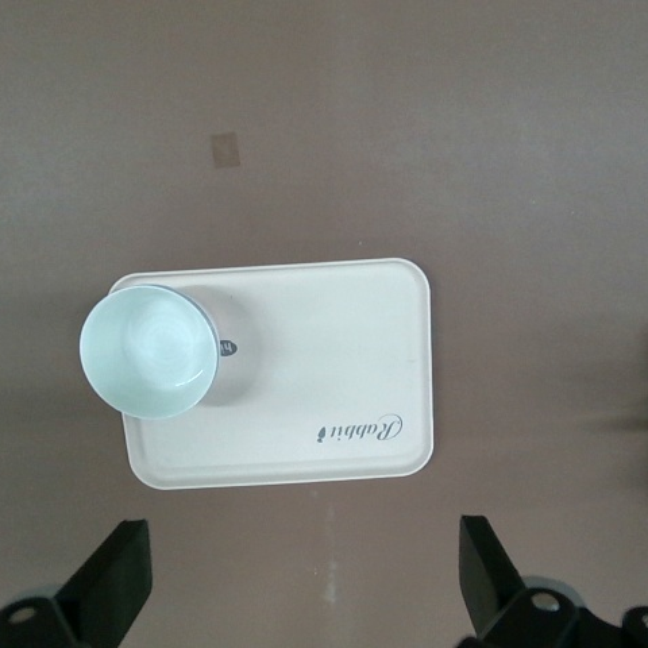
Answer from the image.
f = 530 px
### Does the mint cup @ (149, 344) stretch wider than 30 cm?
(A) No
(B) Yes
(A) No

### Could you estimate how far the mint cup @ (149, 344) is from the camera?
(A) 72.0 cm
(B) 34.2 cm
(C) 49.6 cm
(C) 49.6 cm

